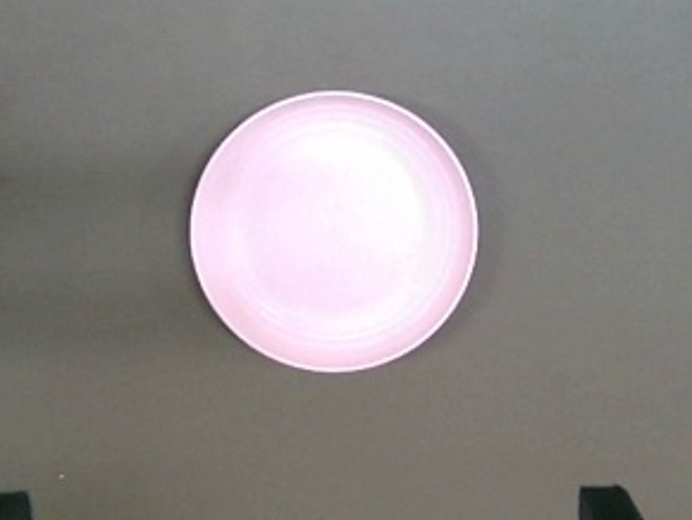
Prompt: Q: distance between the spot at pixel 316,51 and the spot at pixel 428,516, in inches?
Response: 14.0 in

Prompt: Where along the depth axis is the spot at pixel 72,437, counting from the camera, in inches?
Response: 27.4 in

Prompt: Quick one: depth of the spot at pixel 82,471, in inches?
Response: 27.7 in

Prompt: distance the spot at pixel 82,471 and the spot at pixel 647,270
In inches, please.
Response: 17.3 in

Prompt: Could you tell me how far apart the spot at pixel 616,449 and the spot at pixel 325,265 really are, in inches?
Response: 10.2 in

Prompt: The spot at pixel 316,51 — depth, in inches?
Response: 24.8 in

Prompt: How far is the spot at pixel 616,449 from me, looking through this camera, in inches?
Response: 27.6 in

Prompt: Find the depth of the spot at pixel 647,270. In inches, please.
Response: 26.3 in

